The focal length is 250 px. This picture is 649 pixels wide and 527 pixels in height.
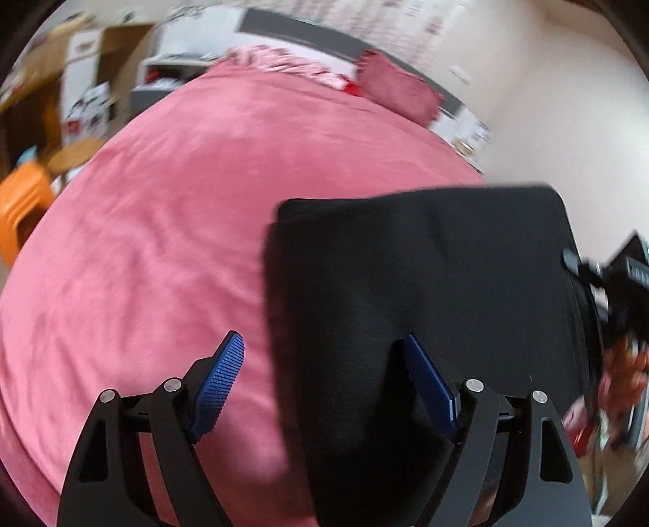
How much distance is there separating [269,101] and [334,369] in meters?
0.657

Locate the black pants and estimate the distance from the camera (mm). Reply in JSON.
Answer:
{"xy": [422, 284], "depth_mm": 135}

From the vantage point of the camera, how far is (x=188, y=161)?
0.870ft

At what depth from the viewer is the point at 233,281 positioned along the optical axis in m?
0.197

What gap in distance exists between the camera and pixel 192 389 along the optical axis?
68 millimetres

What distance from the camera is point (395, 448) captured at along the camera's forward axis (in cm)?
9.5

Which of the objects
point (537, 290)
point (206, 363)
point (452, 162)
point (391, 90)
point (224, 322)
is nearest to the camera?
point (206, 363)

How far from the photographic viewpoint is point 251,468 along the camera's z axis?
11.8 cm

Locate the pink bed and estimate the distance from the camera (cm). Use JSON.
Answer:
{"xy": [162, 211], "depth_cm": 20.8}

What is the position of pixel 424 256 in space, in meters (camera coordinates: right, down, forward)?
(0.060, -0.009, 0.143)

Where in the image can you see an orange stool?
(20, 211)

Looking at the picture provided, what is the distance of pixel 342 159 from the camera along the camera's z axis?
422 millimetres

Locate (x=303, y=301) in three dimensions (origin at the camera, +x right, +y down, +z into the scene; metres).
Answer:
(-0.013, 0.019, 0.151)

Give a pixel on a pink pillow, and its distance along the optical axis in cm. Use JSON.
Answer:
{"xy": [398, 87], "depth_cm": 134.0}

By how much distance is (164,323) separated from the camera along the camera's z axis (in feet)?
0.503

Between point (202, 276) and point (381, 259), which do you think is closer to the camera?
point (381, 259)

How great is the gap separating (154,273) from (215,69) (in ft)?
3.406

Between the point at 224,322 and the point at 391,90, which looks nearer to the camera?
the point at 224,322

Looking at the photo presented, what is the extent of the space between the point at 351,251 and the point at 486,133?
8.347ft

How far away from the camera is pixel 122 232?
6.96 inches

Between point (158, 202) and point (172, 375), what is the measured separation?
0.175 m
